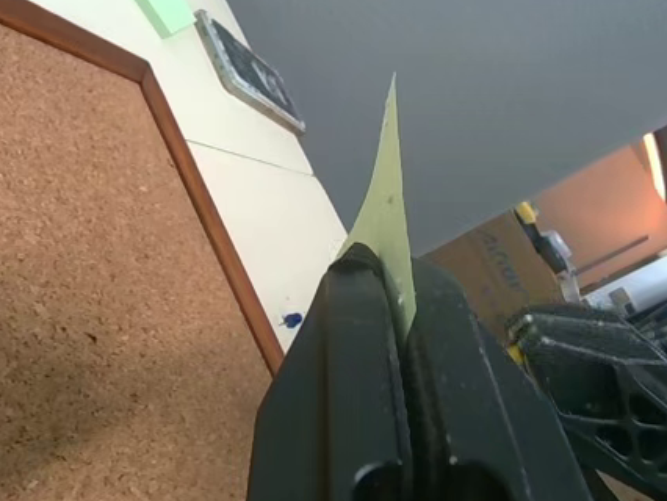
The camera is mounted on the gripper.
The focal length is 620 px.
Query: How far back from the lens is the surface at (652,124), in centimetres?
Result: 69.8 cm.
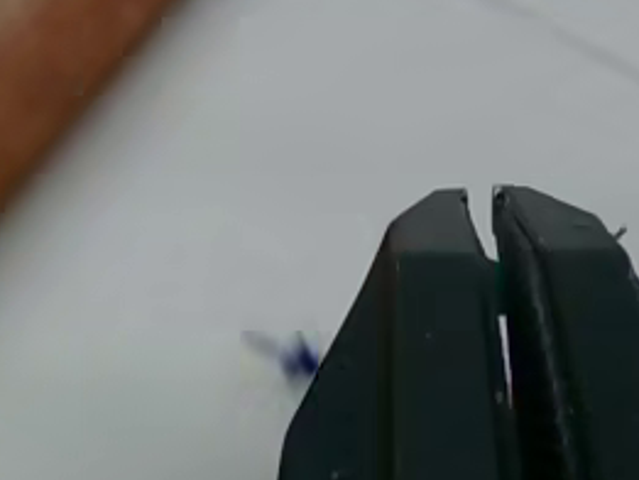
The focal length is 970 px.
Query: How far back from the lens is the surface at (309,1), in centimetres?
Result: 22.2 cm.
